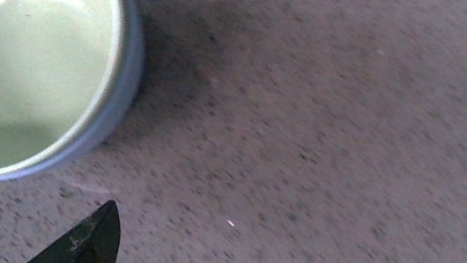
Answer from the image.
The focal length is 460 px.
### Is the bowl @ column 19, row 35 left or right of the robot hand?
left

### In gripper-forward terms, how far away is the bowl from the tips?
about 18.7 centimeters

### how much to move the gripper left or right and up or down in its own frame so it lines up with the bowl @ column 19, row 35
left: 15.6 centimeters, down: 3.1 centimeters

